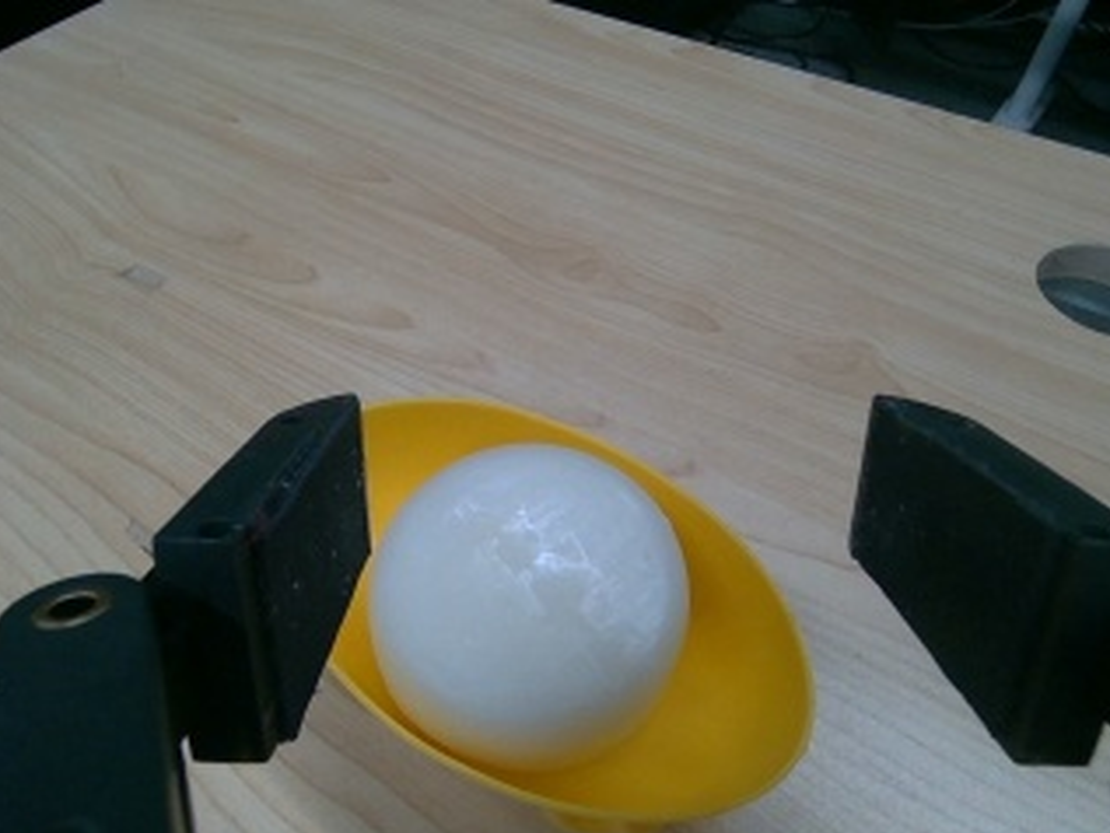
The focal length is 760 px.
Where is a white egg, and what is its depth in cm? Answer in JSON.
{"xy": [530, 582], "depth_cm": 14.4}
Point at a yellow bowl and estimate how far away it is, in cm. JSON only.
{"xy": [716, 743], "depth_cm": 14.8}
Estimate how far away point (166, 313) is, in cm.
29.2
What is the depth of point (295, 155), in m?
0.351
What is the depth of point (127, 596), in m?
0.066
